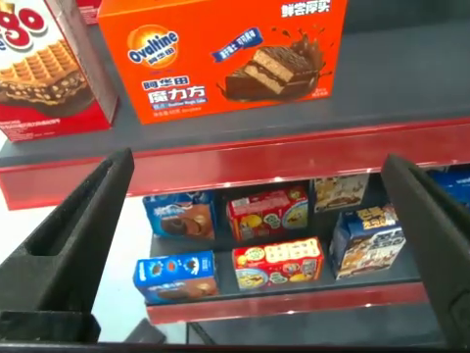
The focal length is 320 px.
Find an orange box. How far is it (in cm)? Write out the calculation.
Pixel: (213, 55)
Edges: (115, 61), (336, 61)
Apparent size = 336 − 115 = 221 px
Physical size ≈ 14.7 cm
Depth = focal length × physical size / apparent size = 320 × 14.7 / 221 = 21.3 cm
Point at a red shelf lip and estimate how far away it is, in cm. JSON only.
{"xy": [404, 293], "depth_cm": 50.6}
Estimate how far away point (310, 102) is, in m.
0.237
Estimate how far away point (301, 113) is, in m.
0.231
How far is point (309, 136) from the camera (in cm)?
21.9
